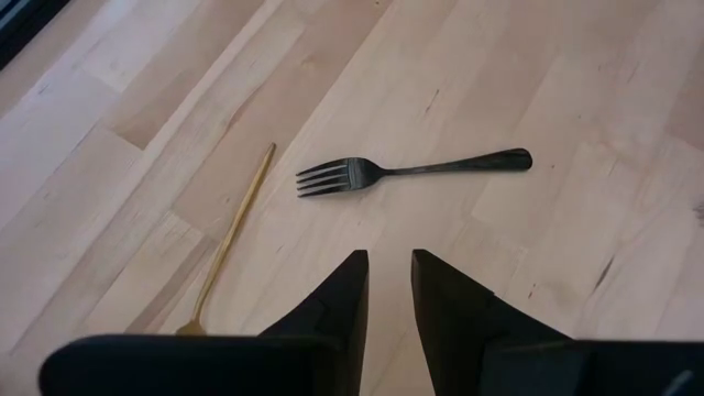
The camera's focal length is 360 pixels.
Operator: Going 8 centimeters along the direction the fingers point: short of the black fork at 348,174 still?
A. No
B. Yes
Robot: B. Yes
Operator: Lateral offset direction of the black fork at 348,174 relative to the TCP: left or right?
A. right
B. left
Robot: B. left
